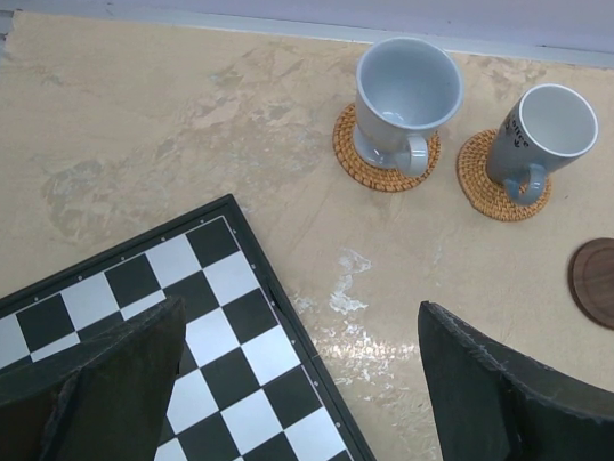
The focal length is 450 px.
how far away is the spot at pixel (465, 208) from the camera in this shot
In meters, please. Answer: 0.43 m.
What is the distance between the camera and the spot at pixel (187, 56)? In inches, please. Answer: 18 in.
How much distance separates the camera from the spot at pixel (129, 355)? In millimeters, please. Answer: 104 mm.
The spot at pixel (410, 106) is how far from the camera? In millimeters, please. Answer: 396 mm.
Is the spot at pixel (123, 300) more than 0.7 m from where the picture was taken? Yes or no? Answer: No.
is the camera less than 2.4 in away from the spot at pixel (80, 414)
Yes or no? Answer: No.
